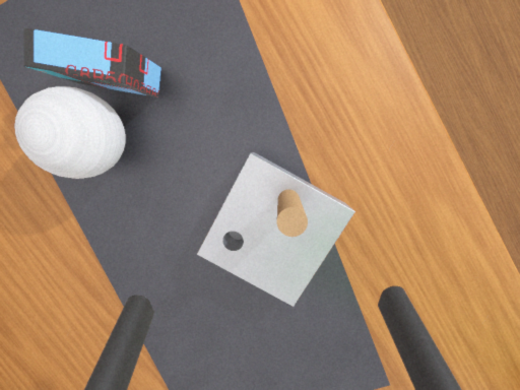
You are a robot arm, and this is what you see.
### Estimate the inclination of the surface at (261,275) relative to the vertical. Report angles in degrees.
about 90 deg

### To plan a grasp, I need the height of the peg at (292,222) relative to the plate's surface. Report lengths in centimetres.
about 5.9 cm

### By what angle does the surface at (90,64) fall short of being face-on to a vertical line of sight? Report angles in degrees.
about 0 deg

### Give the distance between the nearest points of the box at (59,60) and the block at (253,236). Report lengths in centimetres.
about 9.3 cm

